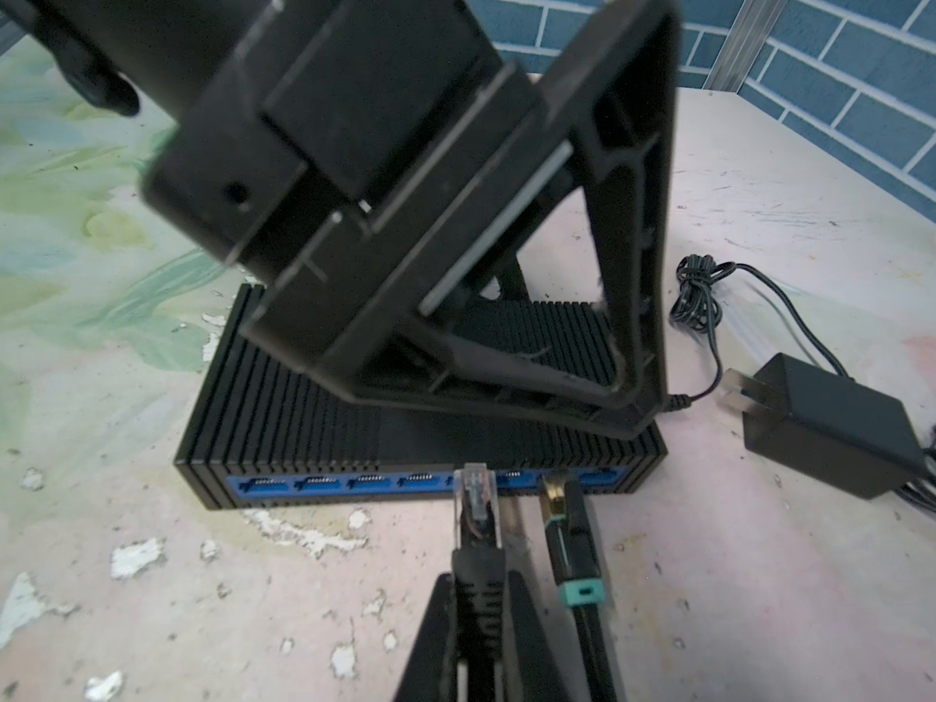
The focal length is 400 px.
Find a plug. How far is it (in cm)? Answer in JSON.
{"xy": [822, 425], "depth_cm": 14.5}
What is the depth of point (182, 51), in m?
0.07
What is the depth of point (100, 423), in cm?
13.1
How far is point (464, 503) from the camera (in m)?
0.10
